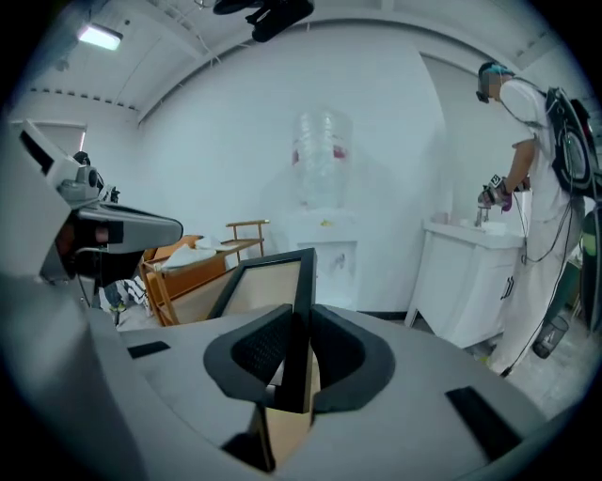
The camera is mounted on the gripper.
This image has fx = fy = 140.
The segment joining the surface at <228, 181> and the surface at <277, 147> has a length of 50.6 centimeters.
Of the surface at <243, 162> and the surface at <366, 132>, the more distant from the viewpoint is the surface at <243, 162>.
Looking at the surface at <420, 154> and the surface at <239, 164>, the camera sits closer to the surface at <420, 154>.
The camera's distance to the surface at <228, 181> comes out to 109.4 centimeters.
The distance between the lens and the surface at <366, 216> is 87.5 centimeters.
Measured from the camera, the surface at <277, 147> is 94.6 centimeters away.
